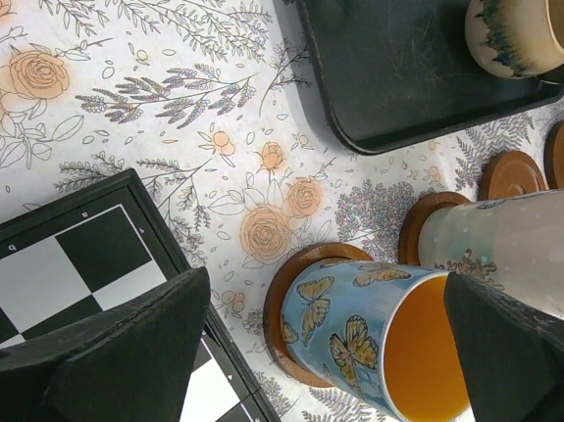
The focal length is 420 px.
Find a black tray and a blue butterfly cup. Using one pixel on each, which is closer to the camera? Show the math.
Black tray: pixel (409, 90), depth ≈ 37.7 cm
Blue butterfly cup: pixel (365, 327), depth ≈ 21.3 cm
Compare the depths: 21.3 < 37.7
Answer: blue butterfly cup
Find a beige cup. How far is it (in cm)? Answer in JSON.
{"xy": [544, 242], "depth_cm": 26.5}
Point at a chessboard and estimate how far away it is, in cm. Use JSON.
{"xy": [50, 268], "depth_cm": 21.3}
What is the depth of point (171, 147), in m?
0.266
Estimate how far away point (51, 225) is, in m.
0.214
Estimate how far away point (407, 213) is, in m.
0.376
